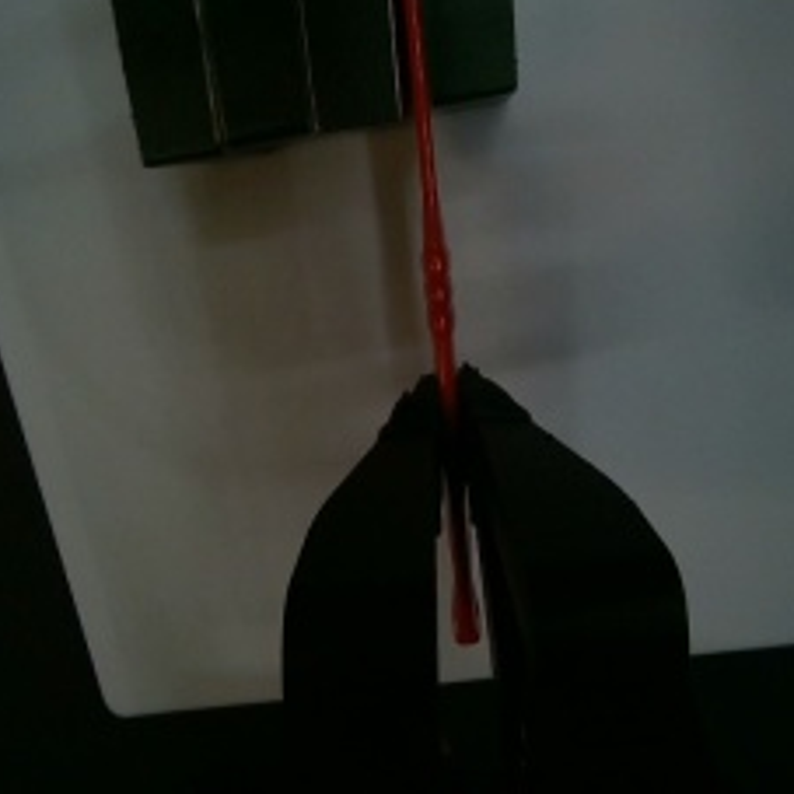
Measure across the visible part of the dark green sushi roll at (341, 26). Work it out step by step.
Real size: about 1.8 cm
Edge pixels: (307, 30), (394, 22)
Size in the image = sqrt((394 - 307)^2 + (30 - 22)^2) = 87 px
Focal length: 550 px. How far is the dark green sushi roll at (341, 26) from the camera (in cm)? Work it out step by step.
Depth = focal length * real size / size in the image = 550 * 1.8 / 87 = 11.4 cm
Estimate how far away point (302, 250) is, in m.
0.174
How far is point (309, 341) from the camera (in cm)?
18.2
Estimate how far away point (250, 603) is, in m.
0.208
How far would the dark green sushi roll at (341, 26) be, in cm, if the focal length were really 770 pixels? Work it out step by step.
Depth = focal length * real size / size in the image = 770 * 1.8 / 87 = 15.9 cm
